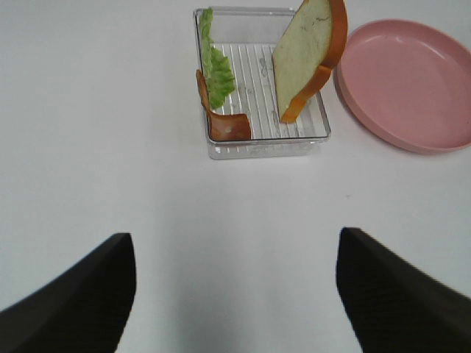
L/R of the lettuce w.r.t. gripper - left
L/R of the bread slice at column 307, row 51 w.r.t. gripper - right
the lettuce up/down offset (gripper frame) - up: 19 mm
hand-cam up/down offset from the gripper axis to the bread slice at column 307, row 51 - up: 43 mm
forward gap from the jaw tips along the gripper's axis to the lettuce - 370 mm
